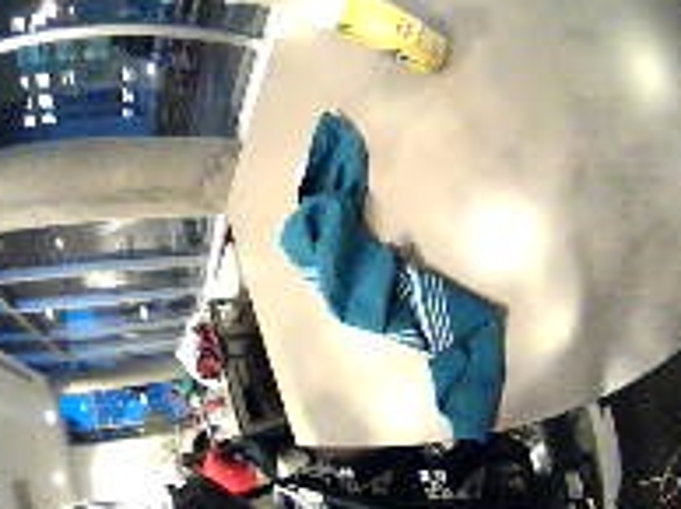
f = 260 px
> 80cm — is the point at (419, 419) closer than that to the camera? Yes or no?
yes
> How far off is the point at (359, 191) from whoever took this picture? [cm] No need to be exact.
41cm
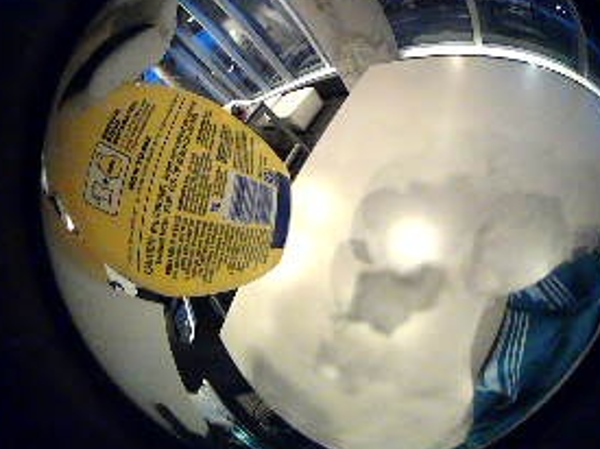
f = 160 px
> 59cm — is the point at (243, 299) closer than that to the camera? Yes or no?
yes
> How far off is the point at (402, 199) from whoever took this picture? [cm] No need to be exact.
20cm
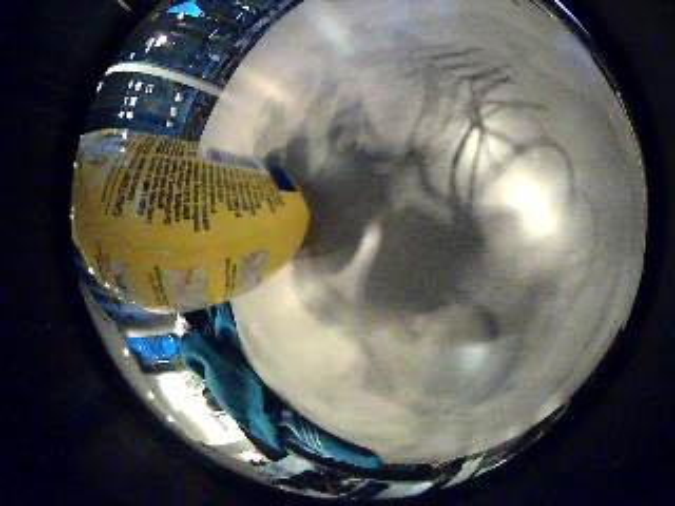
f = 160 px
> 16cm — is the point at (387, 205) closer than that to the camera? Yes or no?
yes
> How far off is the point at (349, 298) from whoever took this picture? [cm] No need to be exact.
8cm
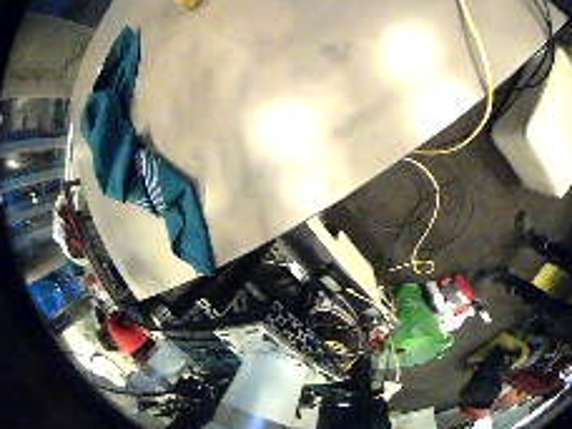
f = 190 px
> 60cm — is the point at (257, 174) closer than that to the camera? Yes or no?
yes
> How far off is the point at (267, 149) from whoever took this picture? [cm] No need to be exact.
22cm
